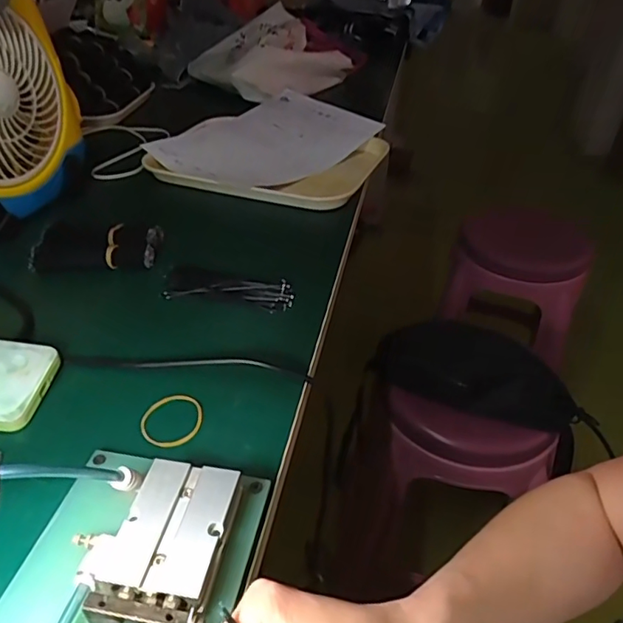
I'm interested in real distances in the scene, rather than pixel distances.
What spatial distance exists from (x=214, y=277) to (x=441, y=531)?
624 mm

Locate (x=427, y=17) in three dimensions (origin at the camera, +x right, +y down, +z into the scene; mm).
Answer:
(308, -779, 1410)

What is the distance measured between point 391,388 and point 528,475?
0.225m

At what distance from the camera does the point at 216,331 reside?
463 mm

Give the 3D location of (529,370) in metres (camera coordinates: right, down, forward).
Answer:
(0.308, 0.084, 0.752)

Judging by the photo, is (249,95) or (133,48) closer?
(249,95)

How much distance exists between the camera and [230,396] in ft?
1.322

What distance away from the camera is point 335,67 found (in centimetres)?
106.7

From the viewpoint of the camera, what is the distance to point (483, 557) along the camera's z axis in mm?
305

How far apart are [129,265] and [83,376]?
0.489 feet

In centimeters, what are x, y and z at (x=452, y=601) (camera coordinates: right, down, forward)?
(7.1, 14.6, 26.9)

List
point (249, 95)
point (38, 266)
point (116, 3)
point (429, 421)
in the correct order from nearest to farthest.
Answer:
point (38, 266) → point (429, 421) → point (249, 95) → point (116, 3)

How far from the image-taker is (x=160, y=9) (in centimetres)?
134.5

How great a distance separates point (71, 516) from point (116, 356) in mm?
144

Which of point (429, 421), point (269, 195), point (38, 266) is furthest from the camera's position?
point (429, 421)

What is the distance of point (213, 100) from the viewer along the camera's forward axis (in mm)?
998

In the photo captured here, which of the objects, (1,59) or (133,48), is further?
(133,48)

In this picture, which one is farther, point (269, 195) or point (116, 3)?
point (116, 3)

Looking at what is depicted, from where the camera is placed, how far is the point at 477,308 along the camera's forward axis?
1.516 m

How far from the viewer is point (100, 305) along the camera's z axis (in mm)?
489

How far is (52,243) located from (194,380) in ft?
0.814

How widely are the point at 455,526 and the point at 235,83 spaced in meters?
0.846

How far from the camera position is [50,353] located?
0.416 meters
